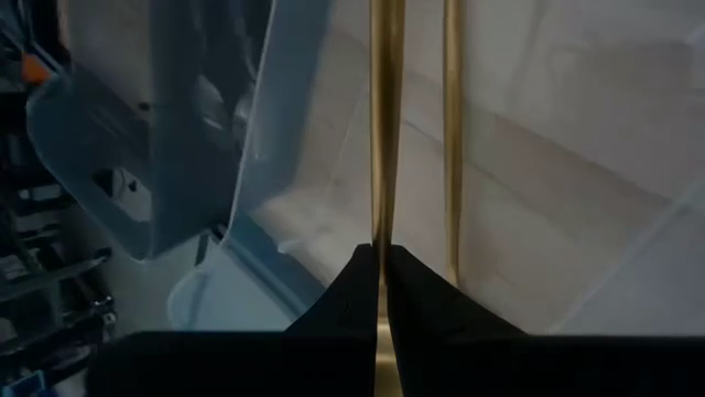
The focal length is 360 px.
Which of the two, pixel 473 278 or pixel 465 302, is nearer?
pixel 465 302

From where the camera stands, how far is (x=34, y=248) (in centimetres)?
297.3

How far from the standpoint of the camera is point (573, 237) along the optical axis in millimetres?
124

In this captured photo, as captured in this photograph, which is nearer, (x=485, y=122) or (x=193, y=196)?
(x=485, y=122)

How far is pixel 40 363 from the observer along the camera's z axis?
2849 mm

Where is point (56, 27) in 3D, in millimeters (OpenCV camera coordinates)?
(-281, -165, 333)

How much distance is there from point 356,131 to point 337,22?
49 mm

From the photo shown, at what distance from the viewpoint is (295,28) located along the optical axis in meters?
0.169

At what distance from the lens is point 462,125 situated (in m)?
0.137

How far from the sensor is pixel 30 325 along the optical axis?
9.062 feet

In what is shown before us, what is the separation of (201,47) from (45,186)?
2.684 metres

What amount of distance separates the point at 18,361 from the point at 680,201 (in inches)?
153.47

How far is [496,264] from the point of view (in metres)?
0.142

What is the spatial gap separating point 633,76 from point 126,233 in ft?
0.674

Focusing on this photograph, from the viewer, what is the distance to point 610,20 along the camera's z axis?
104 millimetres

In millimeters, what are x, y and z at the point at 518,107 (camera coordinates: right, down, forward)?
(57, -33, 124)

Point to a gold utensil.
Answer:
[386,154]

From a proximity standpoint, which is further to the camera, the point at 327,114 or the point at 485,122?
the point at 327,114
